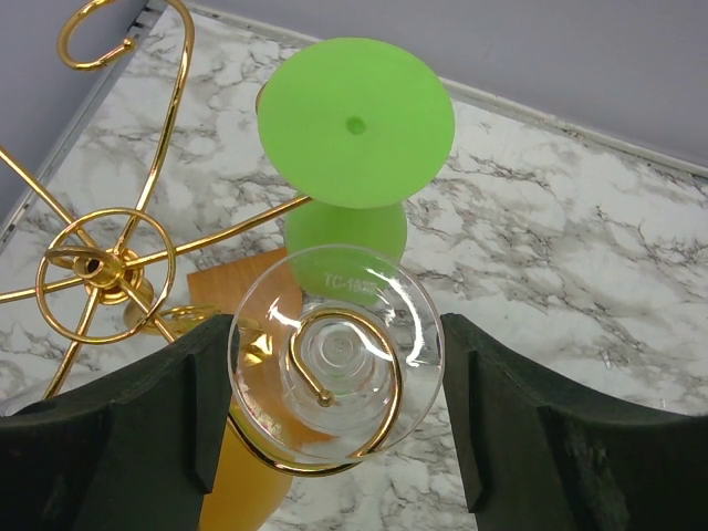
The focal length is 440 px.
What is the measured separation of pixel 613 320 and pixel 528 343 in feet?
0.336

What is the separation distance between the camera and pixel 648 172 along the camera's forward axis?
53.7cm

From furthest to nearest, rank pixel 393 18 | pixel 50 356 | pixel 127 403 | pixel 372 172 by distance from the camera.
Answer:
pixel 393 18 > pixel 50 356 > pixel 372 172 > pixel 127 403

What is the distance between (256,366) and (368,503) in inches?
14.60

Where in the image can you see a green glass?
(354,122)

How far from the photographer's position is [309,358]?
0.455ft

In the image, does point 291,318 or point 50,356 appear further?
point 50,356

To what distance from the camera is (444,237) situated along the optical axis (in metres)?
0.515

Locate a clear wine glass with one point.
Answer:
(371,293)

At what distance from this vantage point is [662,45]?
0.429m

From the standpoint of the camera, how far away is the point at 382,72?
0.172 meters

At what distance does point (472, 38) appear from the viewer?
20.03 inches

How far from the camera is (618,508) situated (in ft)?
0.174

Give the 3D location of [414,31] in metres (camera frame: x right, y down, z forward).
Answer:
(0.071, -0.292, 0.533)

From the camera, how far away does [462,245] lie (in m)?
0.512

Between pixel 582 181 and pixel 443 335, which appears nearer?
pixel 443 335

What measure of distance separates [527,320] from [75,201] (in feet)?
1.840

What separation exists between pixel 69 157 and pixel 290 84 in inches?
20.48

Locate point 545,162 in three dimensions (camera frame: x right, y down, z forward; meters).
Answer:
(0.237, -0.133, 0.542)
